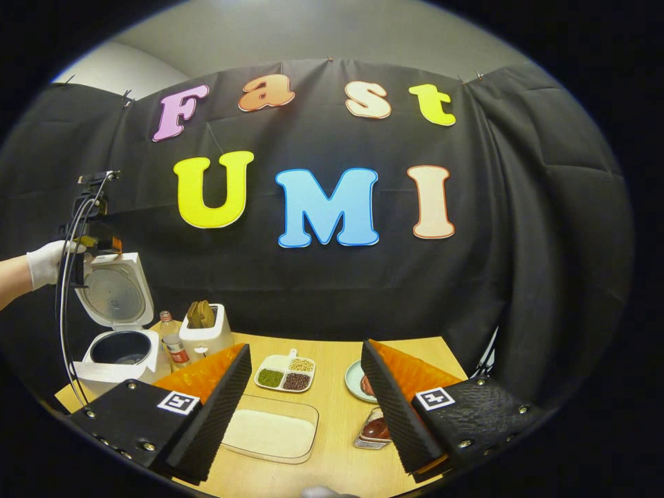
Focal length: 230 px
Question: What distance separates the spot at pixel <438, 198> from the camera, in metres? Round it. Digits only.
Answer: 0.76

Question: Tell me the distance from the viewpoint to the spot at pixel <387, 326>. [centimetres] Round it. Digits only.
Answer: 82

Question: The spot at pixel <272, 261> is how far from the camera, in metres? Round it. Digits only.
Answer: 0.77

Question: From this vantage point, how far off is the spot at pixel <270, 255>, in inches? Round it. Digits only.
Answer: 30

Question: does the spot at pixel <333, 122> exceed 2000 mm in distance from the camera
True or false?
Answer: false

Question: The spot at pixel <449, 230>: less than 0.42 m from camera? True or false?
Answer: false

